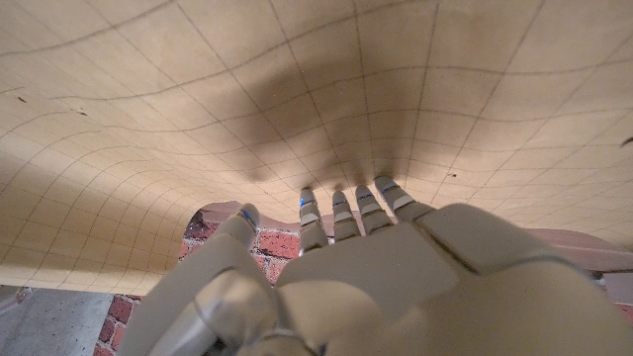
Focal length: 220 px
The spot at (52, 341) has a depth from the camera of 0.674 metres.
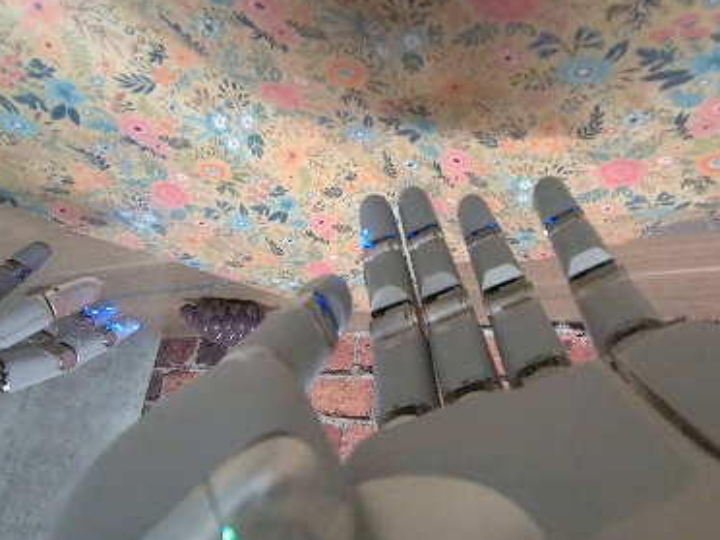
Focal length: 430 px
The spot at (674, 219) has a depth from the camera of 0.235 metres.
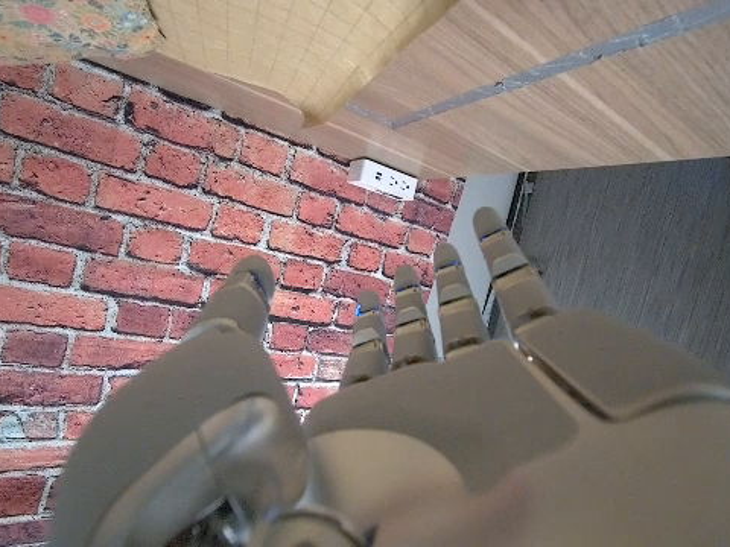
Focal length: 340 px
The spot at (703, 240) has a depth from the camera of 1.251 metres.
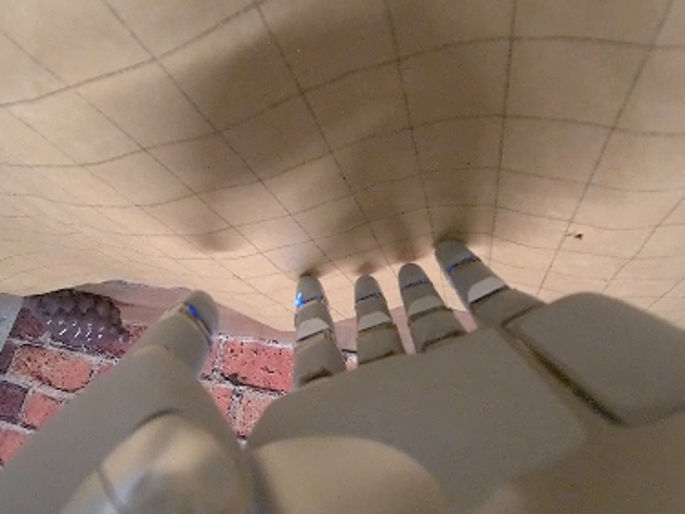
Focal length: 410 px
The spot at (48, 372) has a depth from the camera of 0.733 metres.
